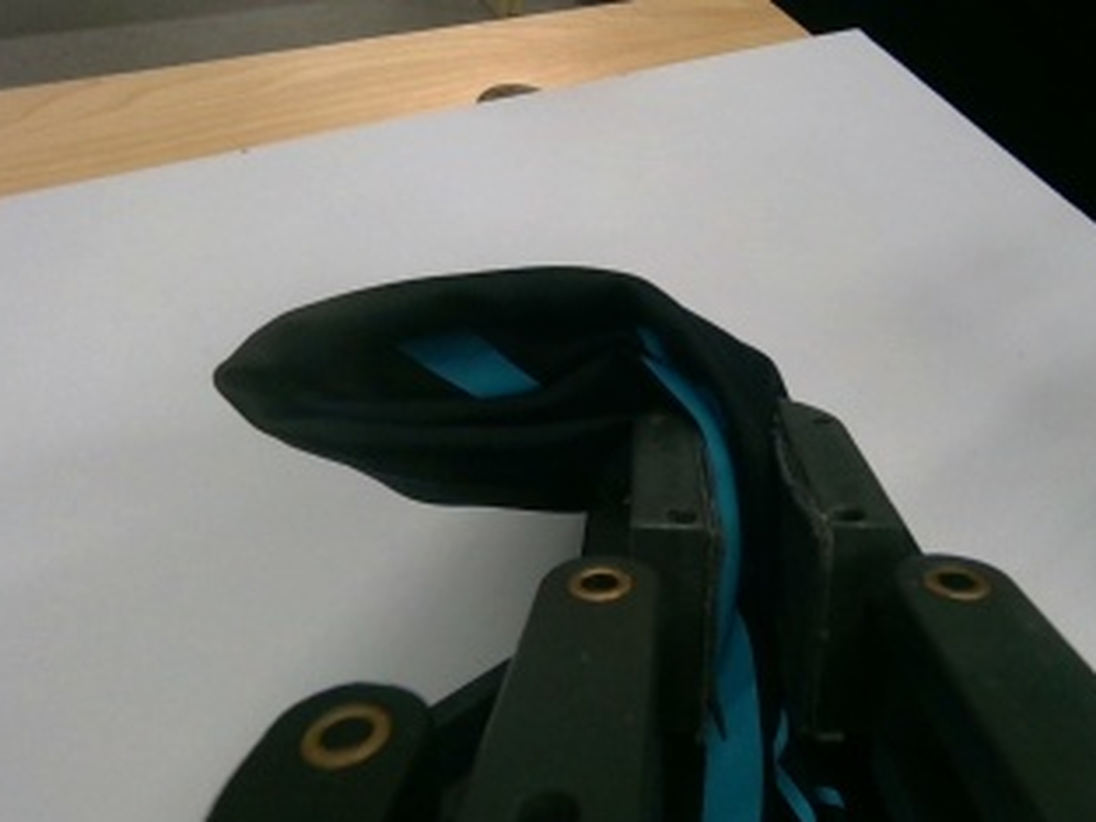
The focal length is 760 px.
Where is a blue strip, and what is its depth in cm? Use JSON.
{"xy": [456, 358], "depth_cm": 12.0}
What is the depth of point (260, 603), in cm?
21.6
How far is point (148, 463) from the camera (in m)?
0.231
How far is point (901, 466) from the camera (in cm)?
30.0
